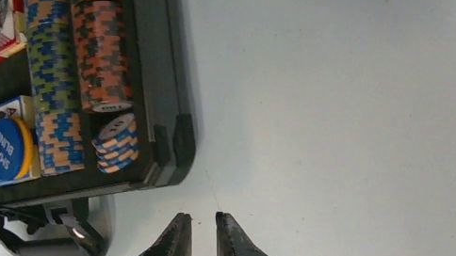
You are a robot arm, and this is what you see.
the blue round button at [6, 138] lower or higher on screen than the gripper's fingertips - Higher.
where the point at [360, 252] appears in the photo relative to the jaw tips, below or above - Below.
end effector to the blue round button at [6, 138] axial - 14 cm.
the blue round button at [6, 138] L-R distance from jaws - Left: 16 cm.
